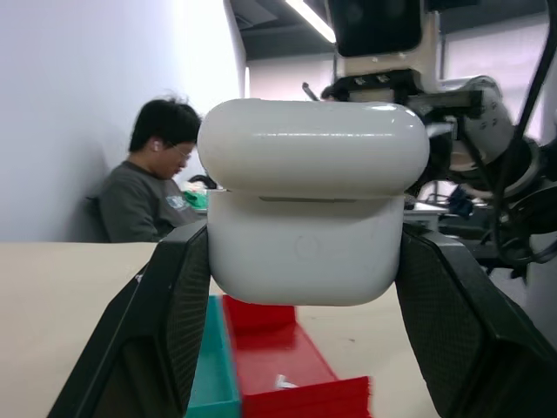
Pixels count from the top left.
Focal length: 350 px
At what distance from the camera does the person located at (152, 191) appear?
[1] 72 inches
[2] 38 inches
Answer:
2
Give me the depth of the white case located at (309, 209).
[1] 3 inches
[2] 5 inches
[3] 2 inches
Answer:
1
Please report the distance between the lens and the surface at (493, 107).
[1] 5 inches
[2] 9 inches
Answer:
2
